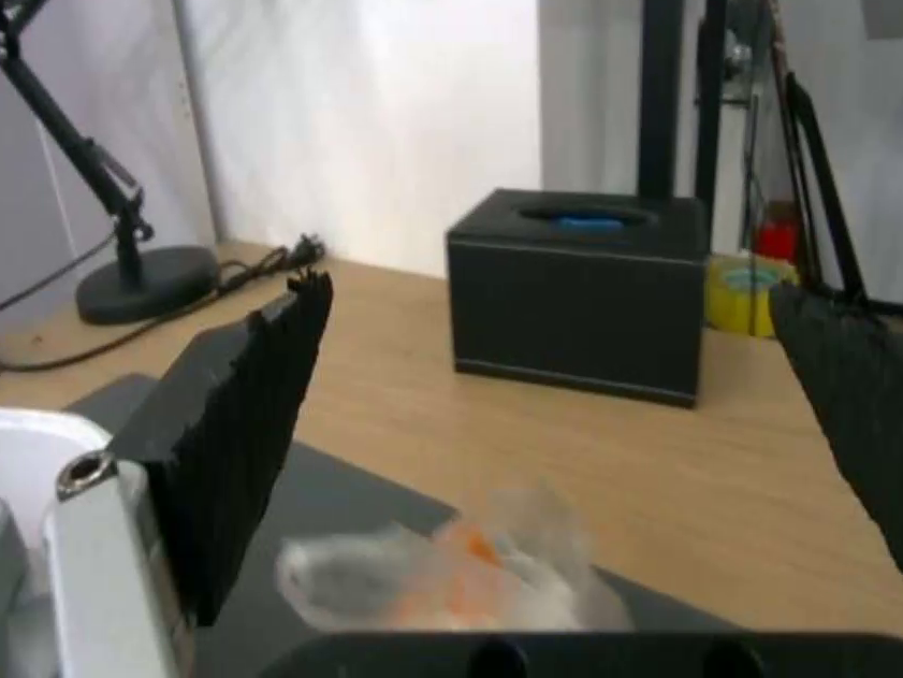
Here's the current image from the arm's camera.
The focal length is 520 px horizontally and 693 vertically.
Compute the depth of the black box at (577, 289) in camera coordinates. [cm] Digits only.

39.9

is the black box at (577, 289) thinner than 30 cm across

yes

